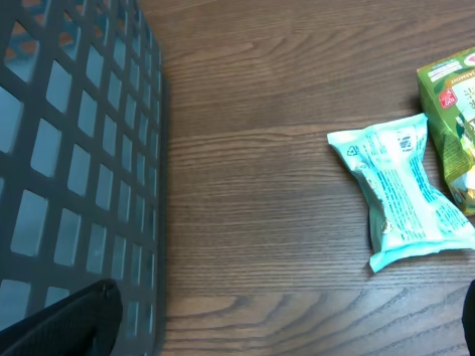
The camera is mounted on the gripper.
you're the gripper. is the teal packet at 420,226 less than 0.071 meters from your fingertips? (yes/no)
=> No
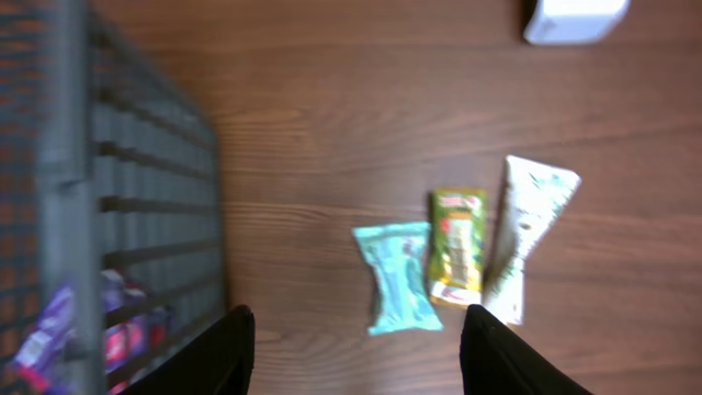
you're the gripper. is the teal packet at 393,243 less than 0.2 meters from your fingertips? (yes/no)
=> No
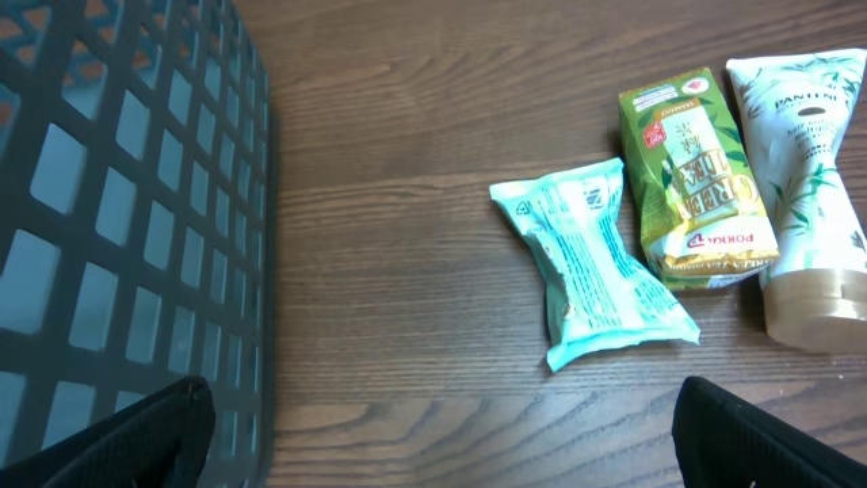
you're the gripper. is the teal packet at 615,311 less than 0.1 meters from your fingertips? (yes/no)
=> No
